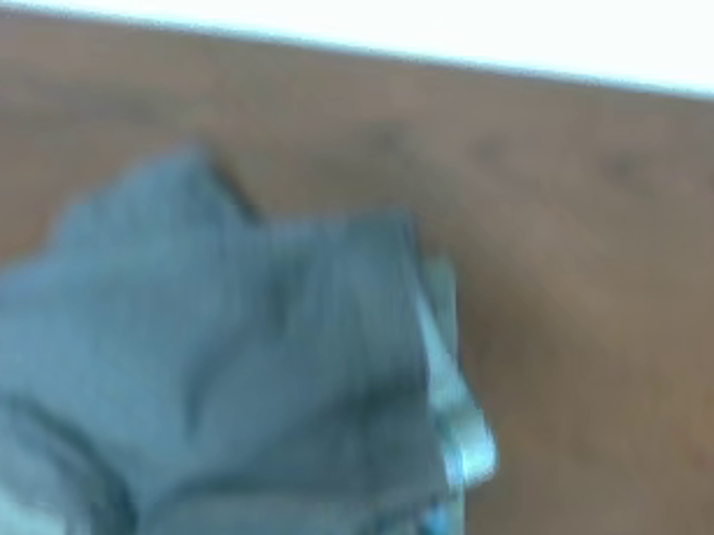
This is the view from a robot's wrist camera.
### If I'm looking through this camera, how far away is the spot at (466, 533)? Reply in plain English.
Approximately 46.3 cm.

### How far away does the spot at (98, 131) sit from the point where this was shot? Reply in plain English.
Maybe 63.2 cm.

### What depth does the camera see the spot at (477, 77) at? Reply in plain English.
Maybe 66.9 cm.

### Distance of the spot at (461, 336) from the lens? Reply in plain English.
Around 53.6 cm.

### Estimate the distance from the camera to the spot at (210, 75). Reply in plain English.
66.6 cm, roughly.

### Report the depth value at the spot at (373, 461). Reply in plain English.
It's roughly 38.7 cm from the lens.

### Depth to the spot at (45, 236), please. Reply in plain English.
About 58.0 cm.

